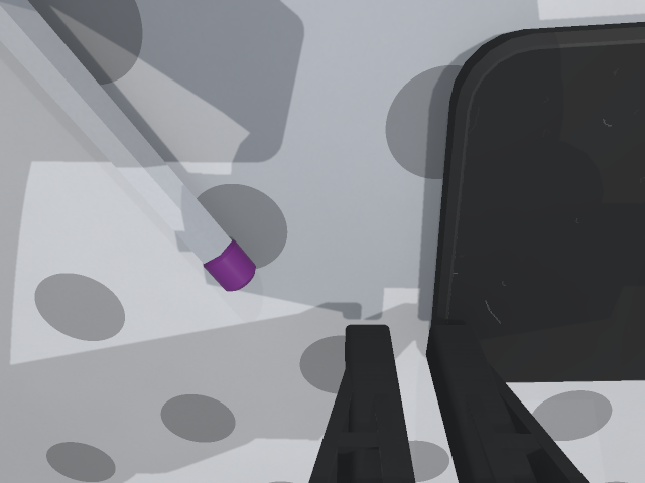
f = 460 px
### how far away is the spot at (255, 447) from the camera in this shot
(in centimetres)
It's about 13.7 cm away.

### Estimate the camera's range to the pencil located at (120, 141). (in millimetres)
The pencil located at (120, 141) sits about 79 mm away.

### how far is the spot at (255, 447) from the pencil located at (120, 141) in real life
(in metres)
They're about 0.099 m apart.

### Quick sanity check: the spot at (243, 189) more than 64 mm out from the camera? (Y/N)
Y

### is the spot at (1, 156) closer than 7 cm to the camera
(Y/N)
N

